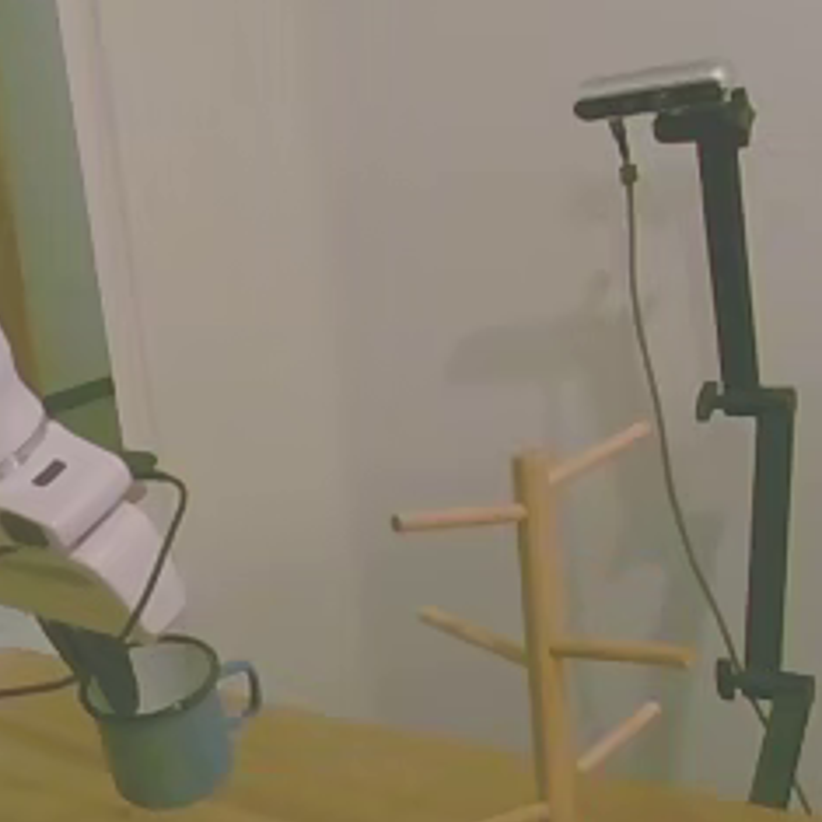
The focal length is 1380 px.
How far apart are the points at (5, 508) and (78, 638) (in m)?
0.134
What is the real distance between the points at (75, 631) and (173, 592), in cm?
9.8
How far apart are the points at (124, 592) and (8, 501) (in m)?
0.081
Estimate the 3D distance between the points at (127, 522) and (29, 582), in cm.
9.8
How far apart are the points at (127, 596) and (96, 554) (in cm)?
3.1
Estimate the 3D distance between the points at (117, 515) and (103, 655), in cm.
13.2
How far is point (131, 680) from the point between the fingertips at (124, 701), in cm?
2.1
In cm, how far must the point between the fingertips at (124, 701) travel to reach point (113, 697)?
2.3
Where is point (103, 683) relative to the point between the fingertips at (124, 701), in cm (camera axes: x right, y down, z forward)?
-1.2, -1.5, -2.6
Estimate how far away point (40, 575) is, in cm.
82.2
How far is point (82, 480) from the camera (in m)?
0.763
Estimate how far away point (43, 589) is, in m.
0.831
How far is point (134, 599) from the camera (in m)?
0.770
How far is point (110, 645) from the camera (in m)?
0.872
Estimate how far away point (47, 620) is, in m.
0.874
